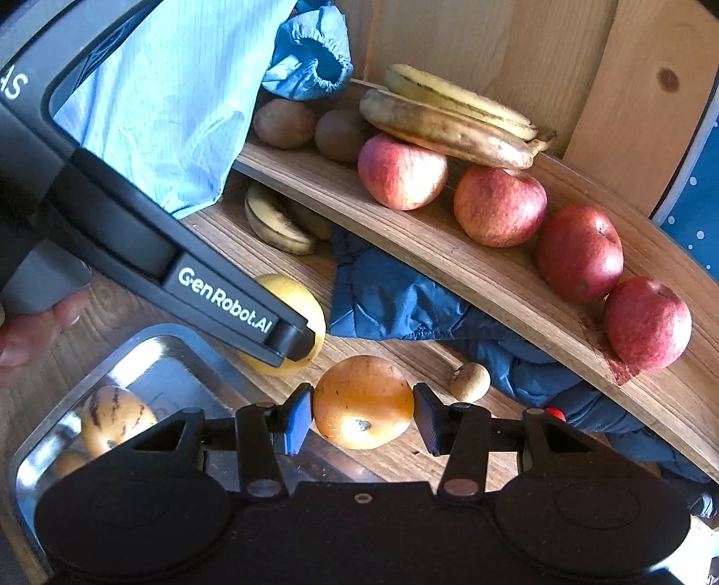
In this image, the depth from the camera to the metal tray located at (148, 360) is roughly 20.7 centimeters.
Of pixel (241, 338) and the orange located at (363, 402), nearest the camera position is pixel (241, 338).
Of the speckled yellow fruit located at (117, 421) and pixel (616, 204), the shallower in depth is the speckled yellow fruit located at (117, 421).
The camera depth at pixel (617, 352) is 17.9 centimeters.
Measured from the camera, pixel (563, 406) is 21.4 centimeters away.
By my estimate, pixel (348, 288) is 26.5 centimeters from the camera.
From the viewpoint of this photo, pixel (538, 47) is 17.7 centimeters away.
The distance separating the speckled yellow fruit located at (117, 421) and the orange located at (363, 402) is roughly 13.4 centimeters.
